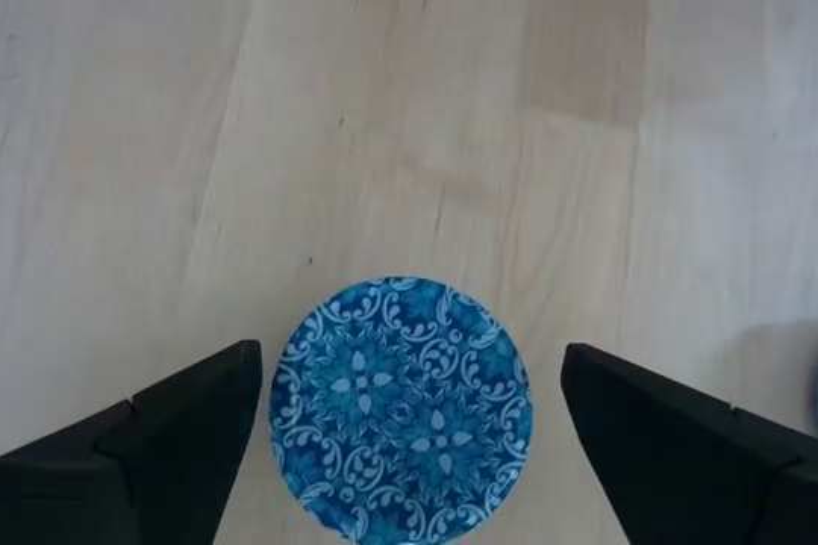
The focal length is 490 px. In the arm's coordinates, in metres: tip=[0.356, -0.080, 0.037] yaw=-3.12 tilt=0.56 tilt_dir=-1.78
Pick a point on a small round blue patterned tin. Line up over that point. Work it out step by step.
Small round blue patterned tin: at (402, 395)
Spot straight below the gripper: (406, 363)
Offset right in the image ≈ -0.001 m
Offset up in the image ≈ -0.007 m
Image right, in the arm's axes = (cos(yaw), sin(yaw)) = (cos(-3.12), sin(-3.12)) = (-1.000, -0.022)
Image up, in the arm's axes = (-sin(yaw), cos(yaw)) = (0.022, -1.000)
Move = offset right × image right + offset up × image up = -0.001 × (-1.000, -0.022) + (-0.007) × (0.022, -1.000) = (0.001, 0.007) m
Goal = tip + move = (0.356, -0.080) + (0.001, 0.007) = (0.357, -0.073) m
Length of the move = √(0.001² + 0.007²) = 0.007 m
Lined up already (within 0.02 m)? 0.007 < 0.02, so yes
